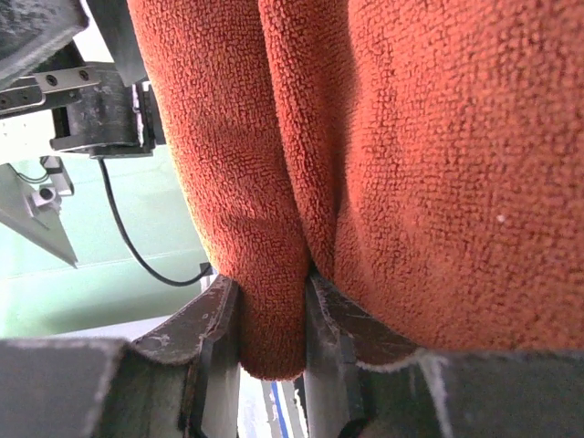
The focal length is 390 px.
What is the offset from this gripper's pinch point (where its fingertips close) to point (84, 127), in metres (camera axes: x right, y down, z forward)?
(-0.185, -0.101, 0.204)

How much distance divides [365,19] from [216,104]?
1.79 inches

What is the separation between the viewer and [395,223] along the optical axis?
0.350 feet

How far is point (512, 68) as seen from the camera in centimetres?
7.3

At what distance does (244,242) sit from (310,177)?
0.087 ft

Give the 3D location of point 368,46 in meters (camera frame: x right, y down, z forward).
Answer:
(0.020, -0.046, 0.105)

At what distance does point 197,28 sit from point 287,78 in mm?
27

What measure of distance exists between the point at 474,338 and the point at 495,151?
0.143 feet

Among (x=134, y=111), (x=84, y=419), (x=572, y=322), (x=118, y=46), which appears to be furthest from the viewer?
(x=134, y=111)

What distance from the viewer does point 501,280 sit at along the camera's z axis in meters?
0.084

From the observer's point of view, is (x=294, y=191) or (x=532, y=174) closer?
(x=532, y=174)

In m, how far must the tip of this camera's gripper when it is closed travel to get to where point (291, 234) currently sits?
0.037

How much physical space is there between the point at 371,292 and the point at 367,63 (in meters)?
0.065

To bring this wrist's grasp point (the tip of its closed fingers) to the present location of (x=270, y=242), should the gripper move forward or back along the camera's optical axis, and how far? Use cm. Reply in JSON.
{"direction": "back", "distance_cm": 3.7}

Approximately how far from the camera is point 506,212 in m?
0.080

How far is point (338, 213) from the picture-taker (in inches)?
4.74

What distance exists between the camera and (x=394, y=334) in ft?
0.259

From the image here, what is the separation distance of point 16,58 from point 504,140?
0.436ft

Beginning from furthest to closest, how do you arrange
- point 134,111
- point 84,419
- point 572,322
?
point 134,111 → point 572,322 → point 84,419

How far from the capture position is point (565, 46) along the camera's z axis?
0.219ft

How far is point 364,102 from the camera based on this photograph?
10.9 centimetres

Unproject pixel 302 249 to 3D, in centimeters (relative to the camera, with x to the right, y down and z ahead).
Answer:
(0.3, 0.9, 11.7)

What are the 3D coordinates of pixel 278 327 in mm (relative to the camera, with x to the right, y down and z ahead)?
(-4, 31, 114)

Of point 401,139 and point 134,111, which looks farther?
point 134,111

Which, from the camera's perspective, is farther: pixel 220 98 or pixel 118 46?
pixel 118 46

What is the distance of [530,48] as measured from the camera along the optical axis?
0.071m

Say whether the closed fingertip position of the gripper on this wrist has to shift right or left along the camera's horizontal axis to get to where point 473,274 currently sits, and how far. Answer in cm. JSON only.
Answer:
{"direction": "right", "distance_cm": 4.7}
